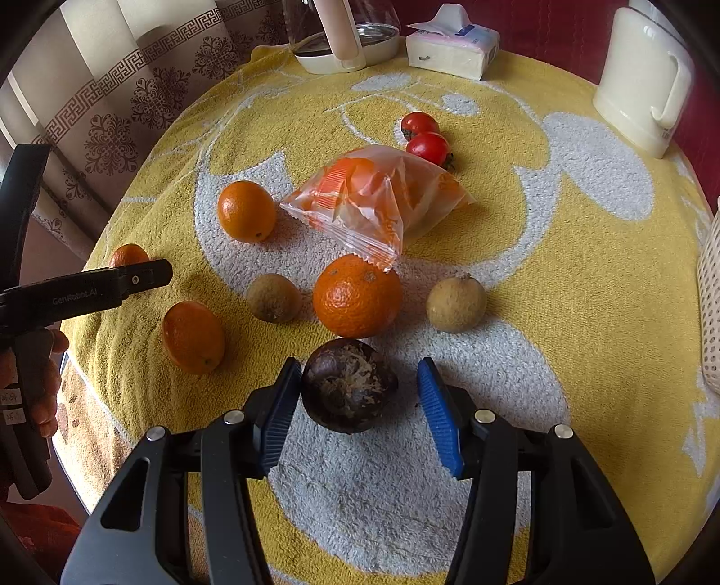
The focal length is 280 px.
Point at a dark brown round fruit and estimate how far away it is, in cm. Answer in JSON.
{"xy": [348, 384], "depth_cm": 10.4}
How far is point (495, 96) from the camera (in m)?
0.20
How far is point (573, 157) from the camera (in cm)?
15.6
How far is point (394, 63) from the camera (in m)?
0.26
